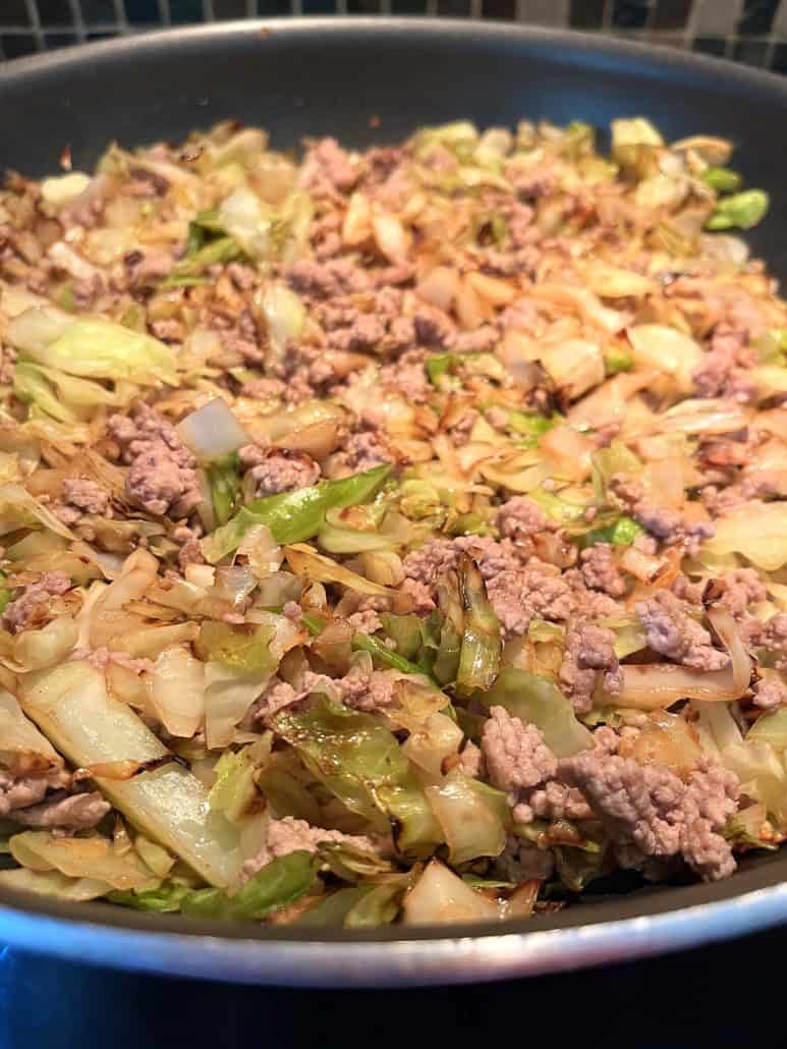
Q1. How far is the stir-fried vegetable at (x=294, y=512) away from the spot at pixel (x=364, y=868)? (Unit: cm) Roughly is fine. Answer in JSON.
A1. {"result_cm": 10}

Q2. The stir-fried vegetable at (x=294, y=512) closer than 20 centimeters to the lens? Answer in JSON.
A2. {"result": false}

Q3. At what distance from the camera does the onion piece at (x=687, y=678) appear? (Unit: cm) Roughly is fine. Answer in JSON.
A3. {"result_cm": 33}

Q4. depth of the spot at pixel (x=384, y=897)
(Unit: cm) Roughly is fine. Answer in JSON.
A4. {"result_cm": 29}

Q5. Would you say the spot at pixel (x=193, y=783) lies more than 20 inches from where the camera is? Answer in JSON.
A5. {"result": false}

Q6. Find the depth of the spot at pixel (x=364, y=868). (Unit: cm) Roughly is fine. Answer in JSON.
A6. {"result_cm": 30}

